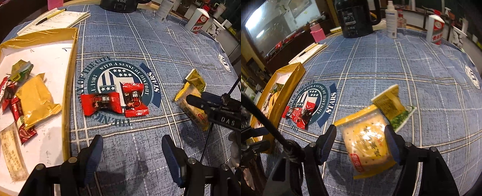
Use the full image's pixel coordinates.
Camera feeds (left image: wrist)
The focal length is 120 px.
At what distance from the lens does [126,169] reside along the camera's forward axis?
0.146 m

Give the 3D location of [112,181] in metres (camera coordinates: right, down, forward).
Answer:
(-0.014, 0.113, 0.133)

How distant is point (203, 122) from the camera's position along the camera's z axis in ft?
0.615

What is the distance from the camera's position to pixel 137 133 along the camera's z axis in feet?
0.573

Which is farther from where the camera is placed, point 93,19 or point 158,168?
point 93,19

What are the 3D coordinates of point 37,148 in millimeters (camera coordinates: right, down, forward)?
(-121, 68, 130)

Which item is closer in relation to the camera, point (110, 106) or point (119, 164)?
point (119, 164)

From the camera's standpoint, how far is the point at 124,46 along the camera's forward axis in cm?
26.5

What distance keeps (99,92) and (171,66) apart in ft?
0.620

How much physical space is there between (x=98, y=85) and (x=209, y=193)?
0.316 meters

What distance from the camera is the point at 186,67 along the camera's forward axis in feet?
0.940

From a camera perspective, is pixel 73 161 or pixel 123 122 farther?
pixel 123 122

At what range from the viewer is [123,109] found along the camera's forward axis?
0.622 feet

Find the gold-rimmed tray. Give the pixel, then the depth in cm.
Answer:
(70, 75), 17.2 cm

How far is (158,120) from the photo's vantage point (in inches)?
7.59

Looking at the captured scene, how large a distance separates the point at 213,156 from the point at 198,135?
7.0 centimetres

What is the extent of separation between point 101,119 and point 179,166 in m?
0.133

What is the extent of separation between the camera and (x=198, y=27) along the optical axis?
40.7 centimetres
